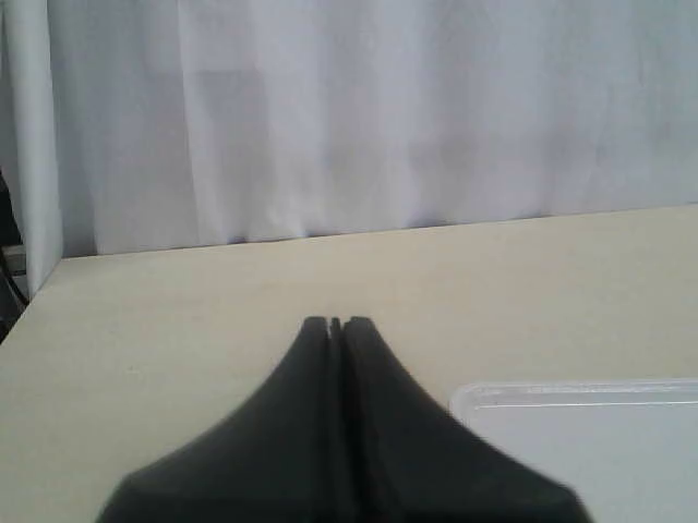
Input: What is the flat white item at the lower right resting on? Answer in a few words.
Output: The pale tabletop
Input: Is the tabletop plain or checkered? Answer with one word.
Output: Plain
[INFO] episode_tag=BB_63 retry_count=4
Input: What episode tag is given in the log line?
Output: The episode tag is BB_63.
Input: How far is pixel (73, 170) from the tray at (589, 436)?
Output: 0.608 meters
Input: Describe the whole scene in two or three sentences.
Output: A dark gripper reaches in from the bottom of the view over a pale, mostly empty table. Part of a flat white tray-like item is visible at the lower right. A whitish curtain hangs behind the table, and some dark items show at the left edge.
